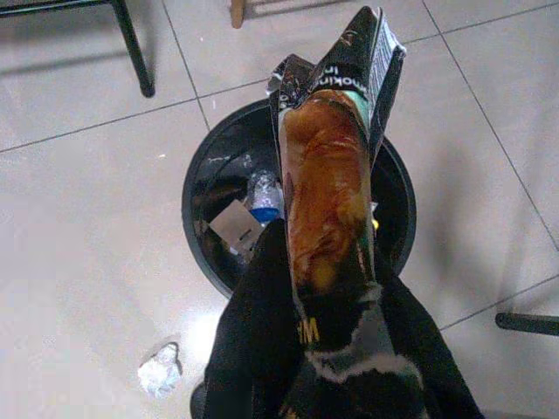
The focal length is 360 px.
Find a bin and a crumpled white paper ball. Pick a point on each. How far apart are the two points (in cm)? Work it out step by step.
Bin: pixel (196, 188), depth ≈ 38.9 cm
Crumpled white paper ball: pixel (160, 369), depth ≈ 53.4 cm
Difference across the image ≈ 28.0 cm
Depth difference = 53.4 - 38.9 = 14.5 cm
Straight-line distance = √(difference across the image² + depth difference²) = √(28.0² + 14.5²) = 31.5 cm
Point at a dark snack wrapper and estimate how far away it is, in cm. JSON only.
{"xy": [327, 191], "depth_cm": 6.0}
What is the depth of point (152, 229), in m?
0.608
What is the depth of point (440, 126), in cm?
73.4
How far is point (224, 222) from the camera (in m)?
0.487
